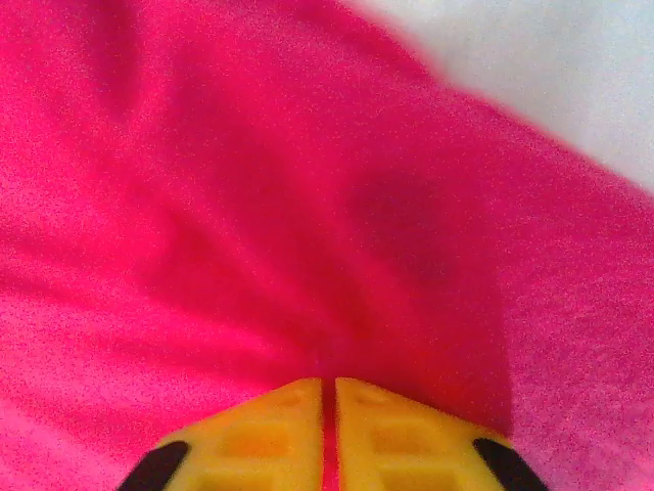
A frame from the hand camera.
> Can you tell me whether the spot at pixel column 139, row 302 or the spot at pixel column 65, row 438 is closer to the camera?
spot at pixel column 139, row 302
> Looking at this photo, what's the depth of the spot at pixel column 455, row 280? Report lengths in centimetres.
7.9
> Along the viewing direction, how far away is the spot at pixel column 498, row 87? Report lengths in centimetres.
6.7
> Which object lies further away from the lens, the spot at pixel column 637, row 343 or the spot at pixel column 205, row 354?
spot at pixel column 205, row 354
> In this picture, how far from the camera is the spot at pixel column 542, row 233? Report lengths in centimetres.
7.2
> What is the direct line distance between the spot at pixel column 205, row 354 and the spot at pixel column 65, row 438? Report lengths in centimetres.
6.2
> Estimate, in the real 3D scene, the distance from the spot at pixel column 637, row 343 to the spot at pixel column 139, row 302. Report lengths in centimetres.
10.6
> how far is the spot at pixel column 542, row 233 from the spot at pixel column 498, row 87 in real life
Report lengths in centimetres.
2.7
